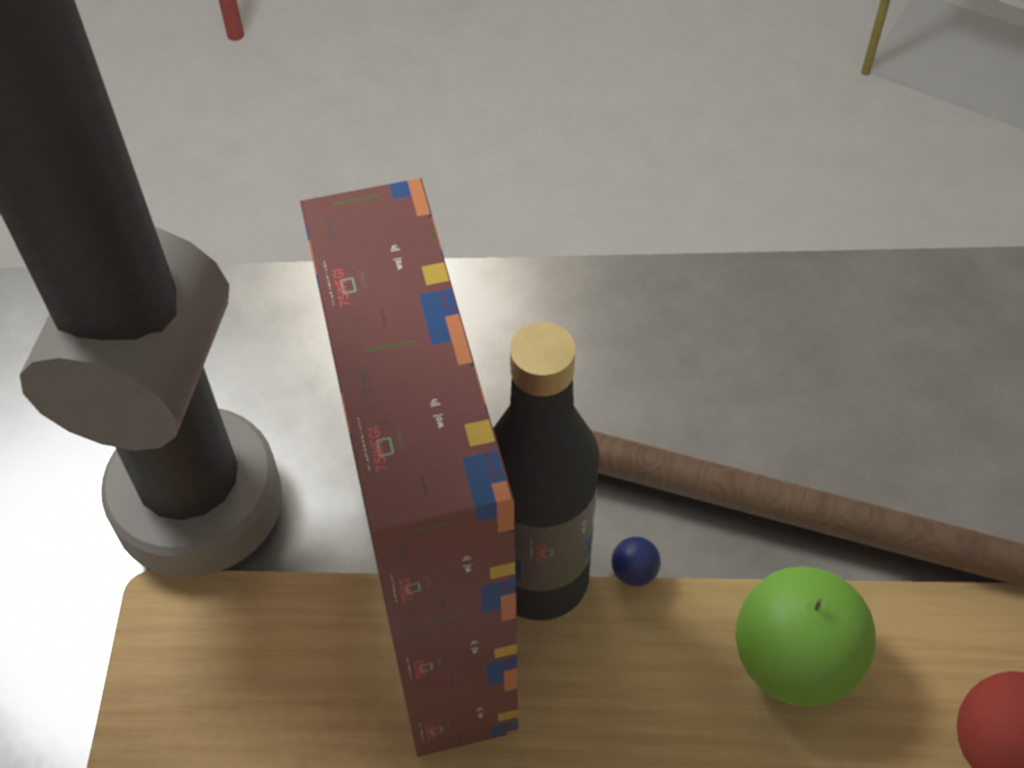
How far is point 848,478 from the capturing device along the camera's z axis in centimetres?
83.1

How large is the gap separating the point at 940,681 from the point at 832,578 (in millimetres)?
100

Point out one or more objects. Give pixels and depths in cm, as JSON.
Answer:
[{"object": "ball", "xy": [636, 561], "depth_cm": 76.7}]

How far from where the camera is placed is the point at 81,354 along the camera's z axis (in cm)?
62.6

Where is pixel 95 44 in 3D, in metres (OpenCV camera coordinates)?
(-0.668, -0.544, 2.115)

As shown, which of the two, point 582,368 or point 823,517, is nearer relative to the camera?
point 823,517

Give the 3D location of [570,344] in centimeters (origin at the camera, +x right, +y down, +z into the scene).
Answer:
(2.7, -1.8, 60.4)

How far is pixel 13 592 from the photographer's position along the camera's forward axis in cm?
79.3

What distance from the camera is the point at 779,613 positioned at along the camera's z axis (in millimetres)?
706

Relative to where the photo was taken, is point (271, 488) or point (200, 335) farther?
point (271, 488)

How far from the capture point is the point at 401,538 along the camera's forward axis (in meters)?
0.524

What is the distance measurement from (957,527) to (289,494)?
407 mm

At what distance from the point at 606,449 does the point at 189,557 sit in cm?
25.8

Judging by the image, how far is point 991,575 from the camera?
30.54 inches

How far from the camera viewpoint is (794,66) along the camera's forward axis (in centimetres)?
206.8

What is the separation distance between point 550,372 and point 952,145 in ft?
5.097

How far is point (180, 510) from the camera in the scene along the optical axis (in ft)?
2.521

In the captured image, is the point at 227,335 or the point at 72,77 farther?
the point at 227,335
